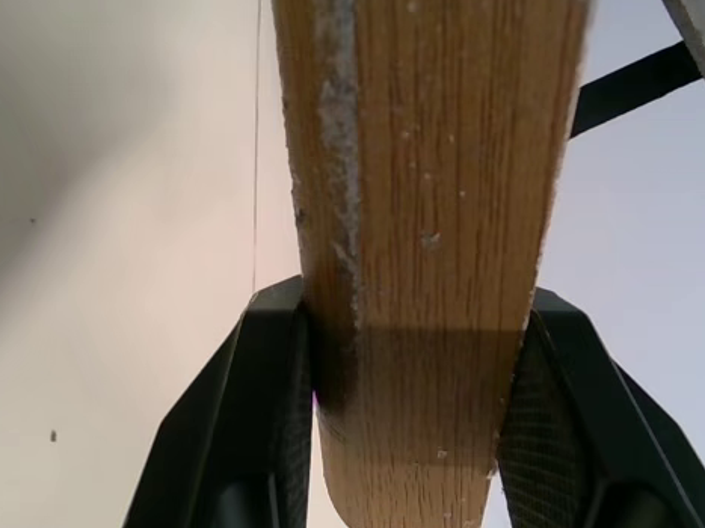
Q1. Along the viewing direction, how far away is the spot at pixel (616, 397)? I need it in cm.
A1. ~6.5 cm

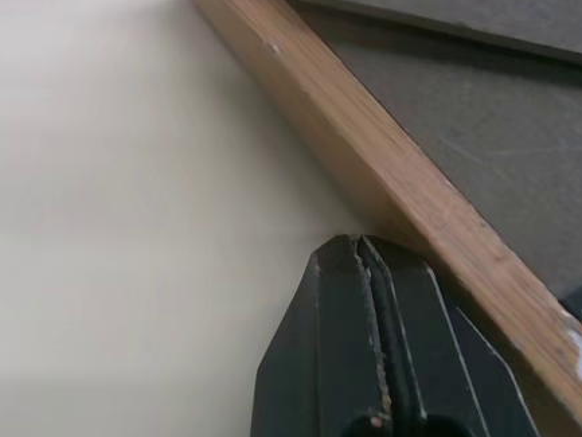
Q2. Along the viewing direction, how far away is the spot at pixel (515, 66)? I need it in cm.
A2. ~10.1 cm

